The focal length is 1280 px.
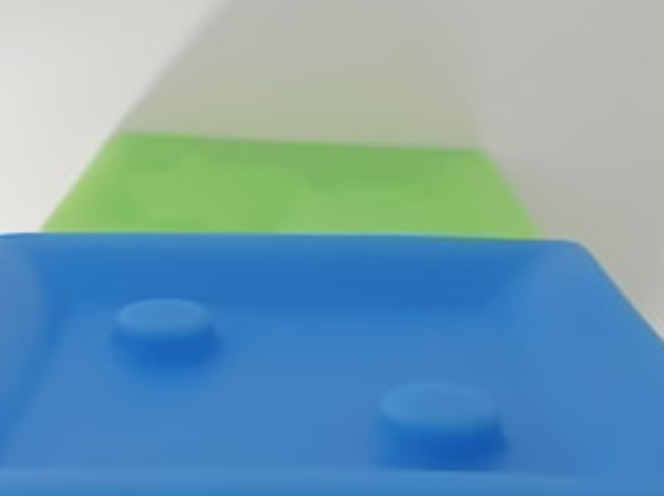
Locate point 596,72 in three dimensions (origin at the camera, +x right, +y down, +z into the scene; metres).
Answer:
(0.036, -0.024, 0.177)

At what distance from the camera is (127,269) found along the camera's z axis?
10.5 cm

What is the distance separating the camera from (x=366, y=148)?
17.9cm

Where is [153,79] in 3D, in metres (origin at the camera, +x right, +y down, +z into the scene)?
(-0.024, -0.023, 0.176)

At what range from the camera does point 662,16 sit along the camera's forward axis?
0.575 ft

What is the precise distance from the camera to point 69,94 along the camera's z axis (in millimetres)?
176

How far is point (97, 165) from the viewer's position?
0.17 m

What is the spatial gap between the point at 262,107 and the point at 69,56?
0.089ft

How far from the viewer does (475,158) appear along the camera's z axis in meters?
0.18

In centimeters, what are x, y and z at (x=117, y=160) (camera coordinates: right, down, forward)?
(-2.8, -1.1, 16.8)

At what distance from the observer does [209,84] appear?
0.18m

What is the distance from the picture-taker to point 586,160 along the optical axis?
0.592 feet

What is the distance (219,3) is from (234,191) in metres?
0.03

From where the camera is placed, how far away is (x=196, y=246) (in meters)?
0.11
